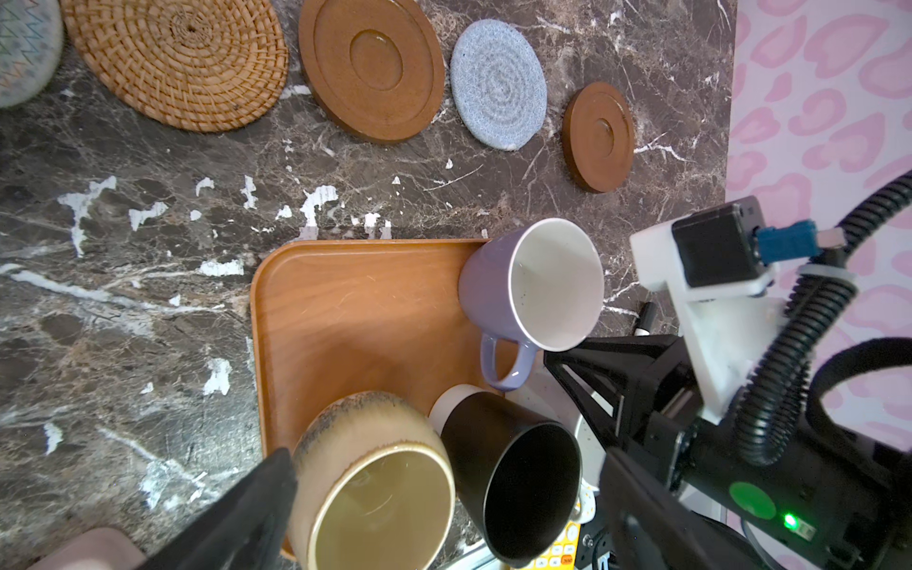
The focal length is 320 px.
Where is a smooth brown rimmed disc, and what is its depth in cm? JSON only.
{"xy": [372, 67], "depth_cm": 24.0}
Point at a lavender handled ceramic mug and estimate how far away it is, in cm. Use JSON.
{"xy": [498, 290], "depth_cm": 22.8}
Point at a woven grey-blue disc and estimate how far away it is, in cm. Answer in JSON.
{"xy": [498, 83], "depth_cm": 29.2}
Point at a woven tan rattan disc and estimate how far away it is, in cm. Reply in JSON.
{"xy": [176, 59], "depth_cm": 18.8}
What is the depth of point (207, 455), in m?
0.213
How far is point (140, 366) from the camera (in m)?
0.194
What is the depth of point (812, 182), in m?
0.487
